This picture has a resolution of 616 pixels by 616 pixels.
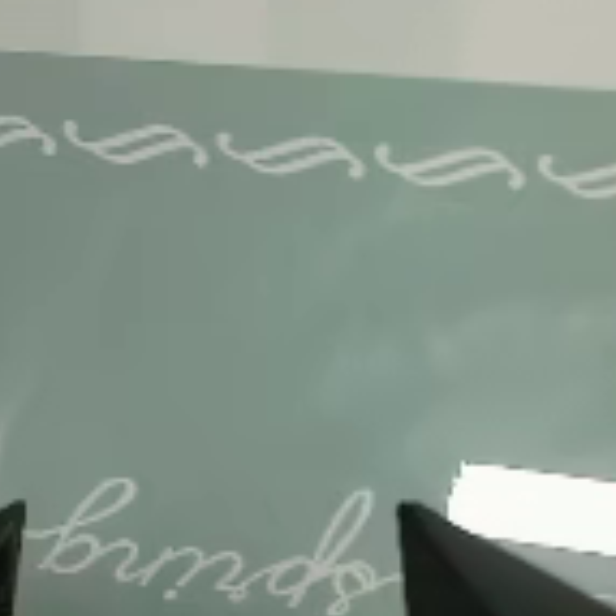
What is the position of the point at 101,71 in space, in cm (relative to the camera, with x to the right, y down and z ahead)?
(-5.0, -5.8, 23.7)

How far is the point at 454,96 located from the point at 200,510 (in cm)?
13.8

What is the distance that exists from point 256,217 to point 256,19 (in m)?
0.05

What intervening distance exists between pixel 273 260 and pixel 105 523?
0.331 feet

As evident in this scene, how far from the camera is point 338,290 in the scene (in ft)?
0.86

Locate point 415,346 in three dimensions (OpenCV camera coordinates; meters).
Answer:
(0.028, 0.010, 0.266)

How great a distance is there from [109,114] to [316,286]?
0.226 feet

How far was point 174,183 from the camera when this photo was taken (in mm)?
250

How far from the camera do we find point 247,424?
0.28m

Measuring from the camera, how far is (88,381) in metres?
0.28

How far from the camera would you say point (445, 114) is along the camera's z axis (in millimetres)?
241

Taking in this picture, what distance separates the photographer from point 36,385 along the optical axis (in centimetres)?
27.6

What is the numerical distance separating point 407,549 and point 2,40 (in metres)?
0.15

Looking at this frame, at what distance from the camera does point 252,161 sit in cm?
24.7

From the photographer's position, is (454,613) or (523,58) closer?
(454,613)

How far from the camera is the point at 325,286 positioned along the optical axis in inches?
10.27

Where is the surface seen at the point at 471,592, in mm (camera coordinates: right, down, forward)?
(26, 46, 161)

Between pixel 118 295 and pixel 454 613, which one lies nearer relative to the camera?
pixel 454 613

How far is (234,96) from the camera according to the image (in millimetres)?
240

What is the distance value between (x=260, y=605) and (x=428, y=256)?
0.12 meters

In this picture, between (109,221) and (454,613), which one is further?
(109,221)
